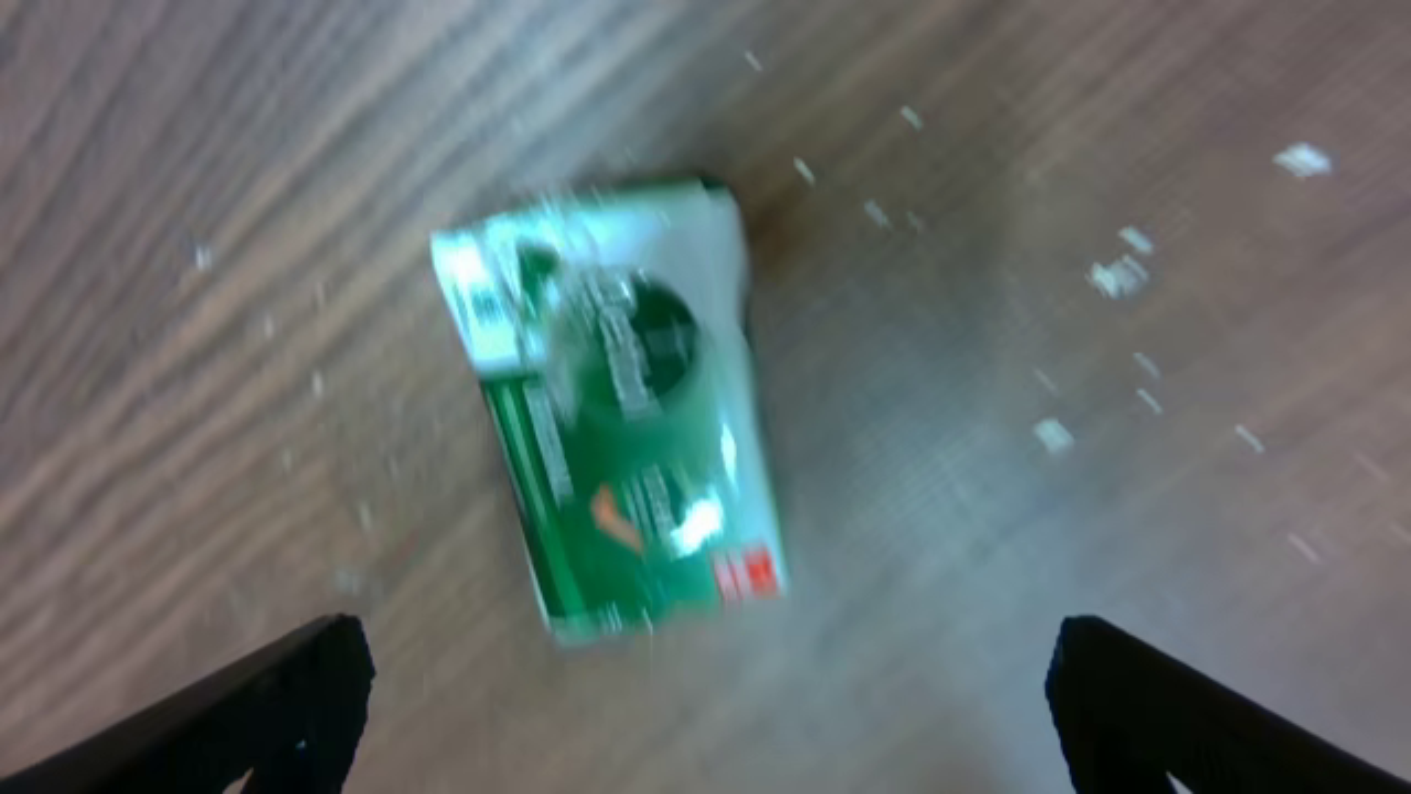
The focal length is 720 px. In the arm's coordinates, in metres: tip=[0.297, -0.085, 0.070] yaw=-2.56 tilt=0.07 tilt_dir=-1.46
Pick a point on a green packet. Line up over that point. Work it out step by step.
Green packet: pixel (596, 279)
Spot straight below the gripper: (691, 477)
Offset right in the picture ≈ -0.017 m
Offset up in the picture ≈ 0.039 m
Picture right, in the arm's axes = (cos(yaw), sin(yaw)) = (cos(-2.56), sin(-2.56)) = (-0.836, -0.549)
Picture up, in the arm's axes = (-sin(yaw), cos(yaw)) = (0.549, -0.836)
Move = offset right × picture right + offset up × picture up = -0.017 × (-0.836, -0.549) + 0.039 × (0.549, -0.836) = (0.036, -0.023) m
Target = tip + move = (0.297, -0.085) + (0.036, -0.023) = (0.333, -0.108) m
Length of the move = √(0.036² + (-0.023)²) = 0.043 m
Lined up to begin with (within 0.02 m)? 0.043 ≥ 0.02, so no
